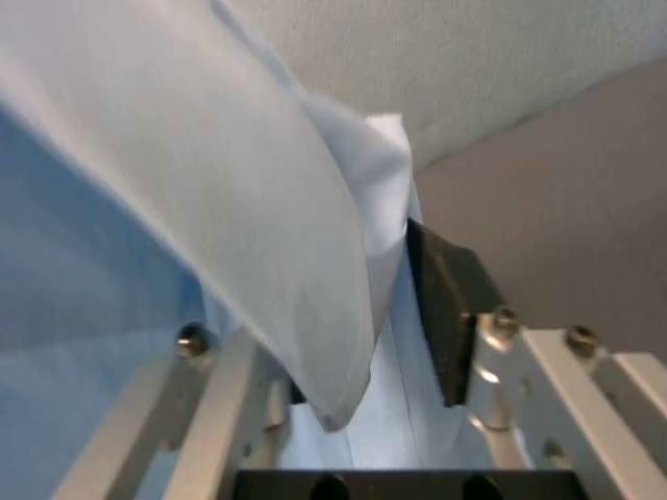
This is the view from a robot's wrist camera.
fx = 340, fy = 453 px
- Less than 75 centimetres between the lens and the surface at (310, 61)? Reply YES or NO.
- YES
